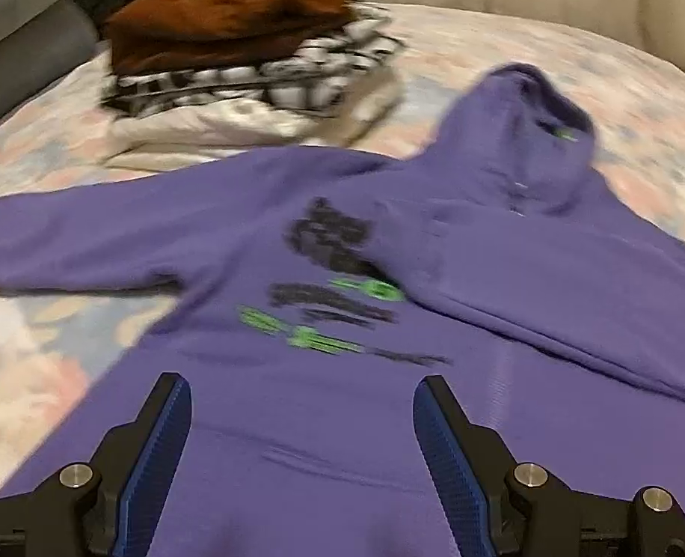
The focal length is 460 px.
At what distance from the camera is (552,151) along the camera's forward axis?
0.572 m

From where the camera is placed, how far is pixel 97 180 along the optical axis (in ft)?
2.141

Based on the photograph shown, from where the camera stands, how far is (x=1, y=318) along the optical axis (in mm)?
434

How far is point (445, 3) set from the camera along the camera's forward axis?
138.8cm

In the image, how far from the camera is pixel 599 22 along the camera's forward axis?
1.271 metres

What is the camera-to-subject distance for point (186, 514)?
0.282 m

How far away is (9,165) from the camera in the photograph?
27.78 inches
